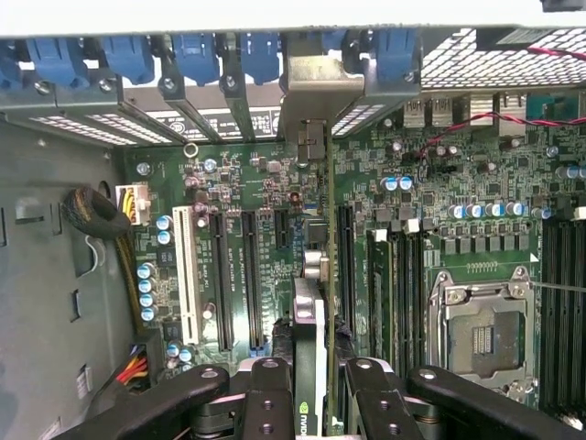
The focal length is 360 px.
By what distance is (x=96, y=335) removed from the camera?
19.4cm

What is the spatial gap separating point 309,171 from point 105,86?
0.453 feet

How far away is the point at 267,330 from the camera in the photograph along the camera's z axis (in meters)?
0.241

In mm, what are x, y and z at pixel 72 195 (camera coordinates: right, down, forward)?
(-104, -14, 169)

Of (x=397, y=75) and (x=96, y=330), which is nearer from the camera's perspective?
(x=397, y=75)

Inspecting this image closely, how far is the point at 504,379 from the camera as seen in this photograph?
253mm

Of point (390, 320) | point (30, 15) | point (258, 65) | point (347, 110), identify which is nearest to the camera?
point (30, 15)

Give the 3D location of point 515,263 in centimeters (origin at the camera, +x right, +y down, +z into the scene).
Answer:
(15.6, 2.7, 24.9)

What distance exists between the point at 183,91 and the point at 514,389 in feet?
0.939

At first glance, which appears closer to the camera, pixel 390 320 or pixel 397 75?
pixel 397 75

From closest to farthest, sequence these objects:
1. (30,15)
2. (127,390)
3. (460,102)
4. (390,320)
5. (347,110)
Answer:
(30,15)
(347,110)
(127,390)
(460,102)
(390,320)

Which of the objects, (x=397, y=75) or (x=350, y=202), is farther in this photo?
(x=350, y=202)

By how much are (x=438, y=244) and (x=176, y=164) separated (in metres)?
0.182

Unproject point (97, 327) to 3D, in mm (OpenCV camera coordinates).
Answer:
(-106, 56, 195)

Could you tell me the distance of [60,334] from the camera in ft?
0.535

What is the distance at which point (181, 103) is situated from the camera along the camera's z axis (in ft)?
0.419

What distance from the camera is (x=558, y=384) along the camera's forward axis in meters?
0.258

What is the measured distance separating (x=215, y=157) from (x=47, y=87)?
4.67 inches

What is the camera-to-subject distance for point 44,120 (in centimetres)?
13.6

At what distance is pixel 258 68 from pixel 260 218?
0.131 metres

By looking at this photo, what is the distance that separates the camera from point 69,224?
0.571 ft

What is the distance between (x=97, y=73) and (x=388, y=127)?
0.556 ft

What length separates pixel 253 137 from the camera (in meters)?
0.223
